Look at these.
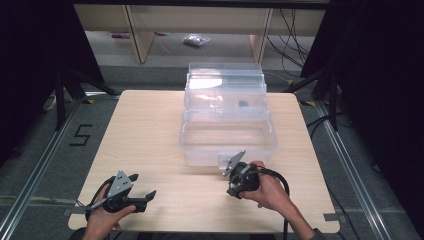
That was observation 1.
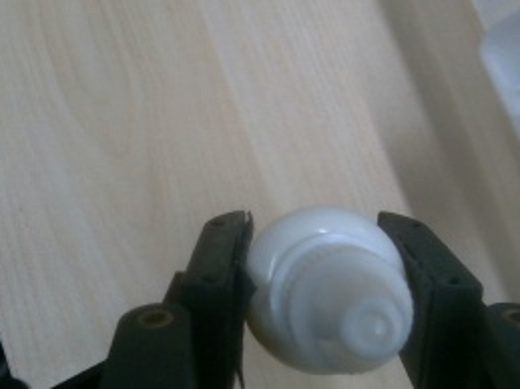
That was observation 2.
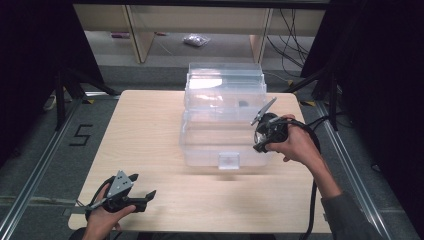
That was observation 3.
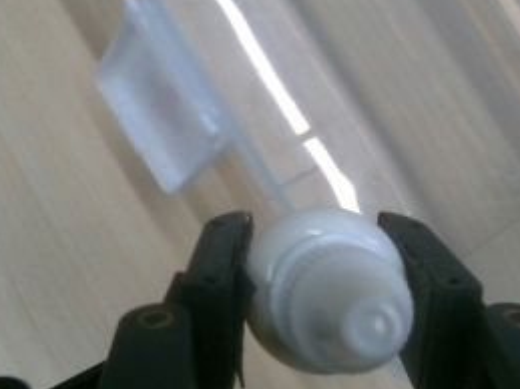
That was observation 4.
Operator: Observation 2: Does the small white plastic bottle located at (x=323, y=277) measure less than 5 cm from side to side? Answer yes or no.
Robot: Yes.
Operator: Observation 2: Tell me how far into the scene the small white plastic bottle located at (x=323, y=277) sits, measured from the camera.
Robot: 7.5 cm.
